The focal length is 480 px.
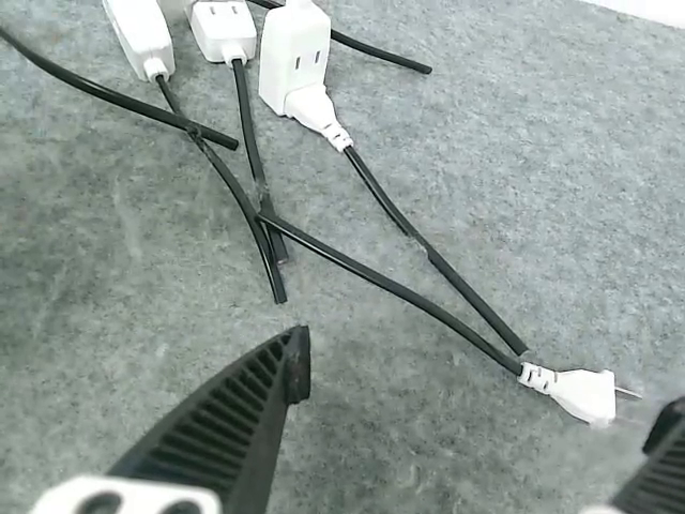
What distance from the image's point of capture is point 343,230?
21.5cm

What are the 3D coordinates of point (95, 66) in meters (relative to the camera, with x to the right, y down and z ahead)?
(-0.123, -0.092, 0.233)

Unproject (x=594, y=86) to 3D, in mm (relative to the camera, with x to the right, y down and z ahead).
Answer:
(155, -109, 310)

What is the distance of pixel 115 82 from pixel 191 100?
0.116ft

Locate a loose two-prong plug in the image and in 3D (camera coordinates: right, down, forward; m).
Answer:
(583, 394), at (0.091, 0.054, 0.190)

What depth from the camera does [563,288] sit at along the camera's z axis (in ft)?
0.736

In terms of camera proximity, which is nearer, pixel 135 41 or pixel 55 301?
pixel 55 301

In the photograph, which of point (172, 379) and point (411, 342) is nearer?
point (172, 379)

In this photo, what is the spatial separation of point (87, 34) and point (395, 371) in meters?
0.222

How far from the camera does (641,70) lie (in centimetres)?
33.1

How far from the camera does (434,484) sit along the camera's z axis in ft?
0.559

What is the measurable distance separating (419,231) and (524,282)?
53 mm

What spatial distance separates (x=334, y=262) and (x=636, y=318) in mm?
143

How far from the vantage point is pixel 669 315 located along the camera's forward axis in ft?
0.753

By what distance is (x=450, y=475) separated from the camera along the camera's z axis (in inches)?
6.79

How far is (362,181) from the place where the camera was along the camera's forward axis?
0.760 ft

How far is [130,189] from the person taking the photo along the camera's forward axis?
204 mm
